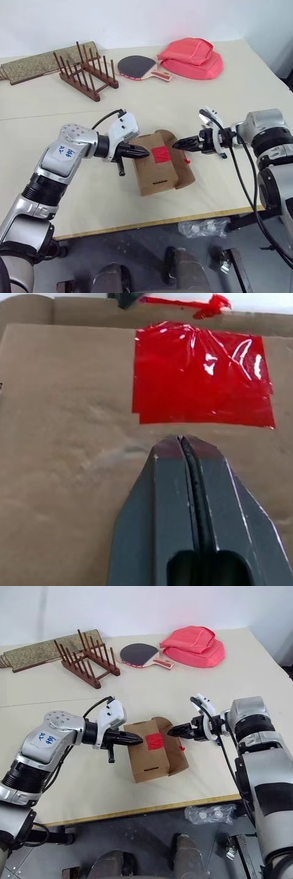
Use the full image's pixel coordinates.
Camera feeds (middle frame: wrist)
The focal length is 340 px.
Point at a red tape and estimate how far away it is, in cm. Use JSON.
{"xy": [203, 376], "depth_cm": 11.9}
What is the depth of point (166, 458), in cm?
8.4
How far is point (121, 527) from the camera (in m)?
0.07
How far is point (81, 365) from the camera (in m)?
0.12
